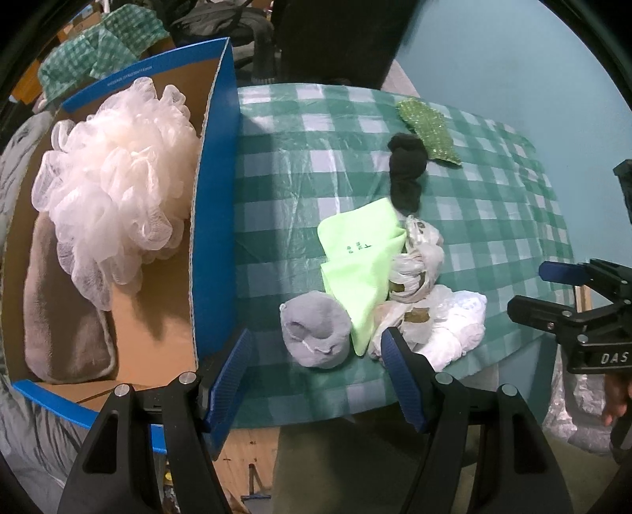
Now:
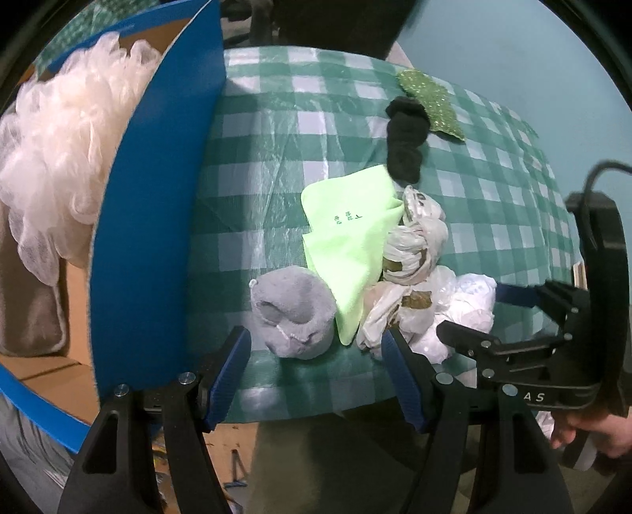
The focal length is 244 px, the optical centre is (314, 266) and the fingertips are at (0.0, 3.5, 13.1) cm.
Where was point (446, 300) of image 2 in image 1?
[443, 314]
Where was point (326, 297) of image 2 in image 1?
[343, 317]
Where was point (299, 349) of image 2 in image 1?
[322, 359]
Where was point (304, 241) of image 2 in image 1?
[322, 269]
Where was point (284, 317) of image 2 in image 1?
[308, 334]
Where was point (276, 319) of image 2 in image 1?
[302, 336]
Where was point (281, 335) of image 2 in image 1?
[306, 349]
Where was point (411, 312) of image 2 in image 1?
[412, 326]
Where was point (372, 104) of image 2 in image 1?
[375, 139]
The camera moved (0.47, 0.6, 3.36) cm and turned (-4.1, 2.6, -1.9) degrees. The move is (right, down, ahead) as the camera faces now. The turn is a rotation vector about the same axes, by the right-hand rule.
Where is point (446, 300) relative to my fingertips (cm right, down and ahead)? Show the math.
In image 1: (443, 314)
Lens distortion: too large to triangulate
Depth by eye ~ 16.0 cm
Right of the camera ~ 9.8 cm
Down from the camera ~ 2.5 cm
Offset = (right, down, depth) - fingertips = (9.8, 2.5, 16.0) - (0.0, 3.5, 13.1) = (9.8, -1.0, 2.9) cm
Between the fingers? no
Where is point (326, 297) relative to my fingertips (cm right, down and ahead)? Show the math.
In image 1: (343, 317)
Lens distortion: small
Without the rotation = (343, 317) rotated by (4.1, -2.6, 1.9) degrees = (330, 300)
Parallax in x = 330 - 326 = 4 px, too small to triangulate
Depth by eye ~ 13.9 cm
Right of the camera = (x - centre x) * depth / focal length = (326 - 314) * 13.9 / 244 = 0.7 cm
Down from the camera = (y - centre y) * depth / focal length = (297 - 266) * 13.9 / 244 = 1.8 cm
Offset = (right, down, depth) - fingertips = (0.7, 1.8, 13.9) - (0.0, 3.5, 13.1) = (0.7, -1.7, 0.8) cm
Between the fingers? maybe
